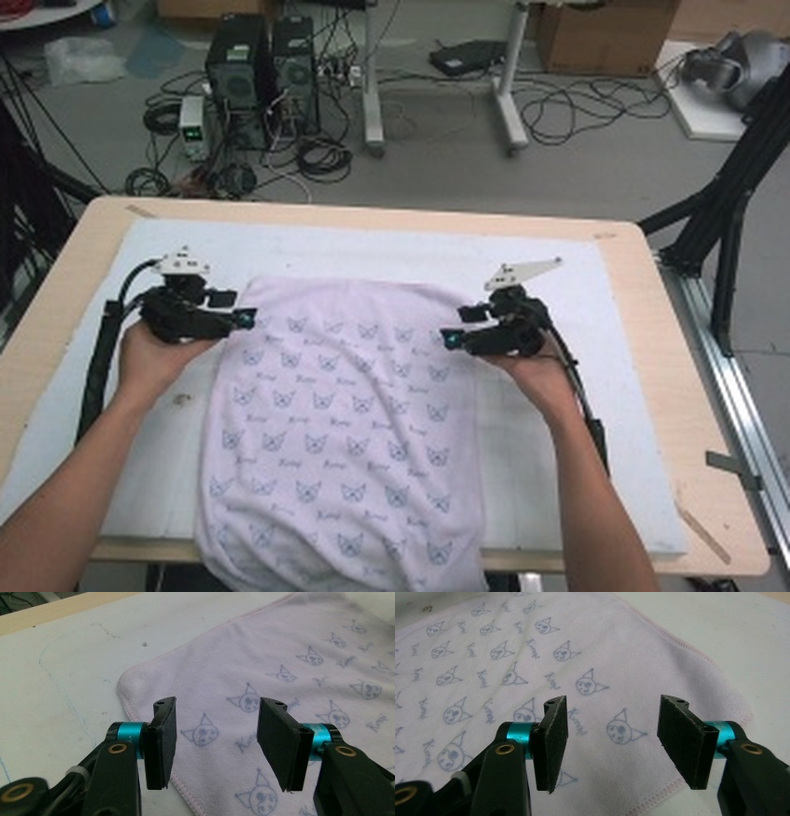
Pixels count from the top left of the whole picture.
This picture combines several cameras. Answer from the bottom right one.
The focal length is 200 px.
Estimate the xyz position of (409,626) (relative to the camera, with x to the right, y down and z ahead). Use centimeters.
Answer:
(-25.4, -10.7, 28.0)

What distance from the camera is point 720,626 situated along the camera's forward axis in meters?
0.206

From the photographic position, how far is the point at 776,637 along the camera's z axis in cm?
18.8

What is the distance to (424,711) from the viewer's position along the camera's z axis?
7.34 inches

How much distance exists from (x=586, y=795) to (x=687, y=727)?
8.5cm

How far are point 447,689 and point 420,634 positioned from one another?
133 mm

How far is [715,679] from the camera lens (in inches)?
6.71

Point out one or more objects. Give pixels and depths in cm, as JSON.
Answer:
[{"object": "flat towel", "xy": [511, 643], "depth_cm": 22.8}]

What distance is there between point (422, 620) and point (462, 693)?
185 mm

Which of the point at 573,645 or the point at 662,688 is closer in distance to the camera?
the point at 662,688

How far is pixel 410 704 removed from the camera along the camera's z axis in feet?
0.639

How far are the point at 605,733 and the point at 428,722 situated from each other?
158 millimetres

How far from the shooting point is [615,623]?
226 mm

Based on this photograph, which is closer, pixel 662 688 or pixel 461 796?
pixel 461 796

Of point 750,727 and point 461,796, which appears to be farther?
point 750,727

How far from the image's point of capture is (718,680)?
17.0cm

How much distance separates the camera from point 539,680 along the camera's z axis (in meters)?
0.190

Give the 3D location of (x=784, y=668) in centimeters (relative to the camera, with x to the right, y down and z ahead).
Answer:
(16.1, -2.9, 16.9)
